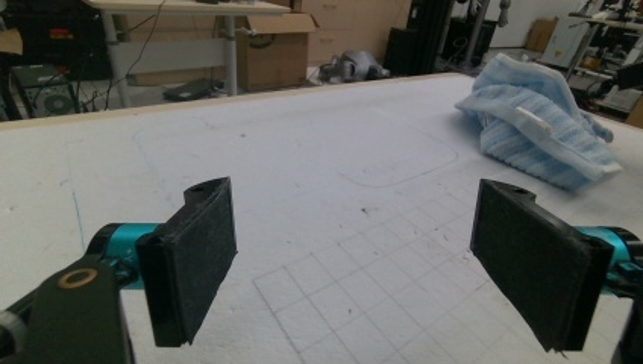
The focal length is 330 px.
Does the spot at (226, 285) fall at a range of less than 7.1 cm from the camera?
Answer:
No.
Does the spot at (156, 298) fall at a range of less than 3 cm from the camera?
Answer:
No.
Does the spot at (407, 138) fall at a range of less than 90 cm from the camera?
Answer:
Yes.
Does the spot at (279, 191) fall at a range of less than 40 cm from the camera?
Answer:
Yes.
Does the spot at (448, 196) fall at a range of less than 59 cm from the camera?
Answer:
Yes.
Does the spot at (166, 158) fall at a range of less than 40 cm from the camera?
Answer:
Yes.
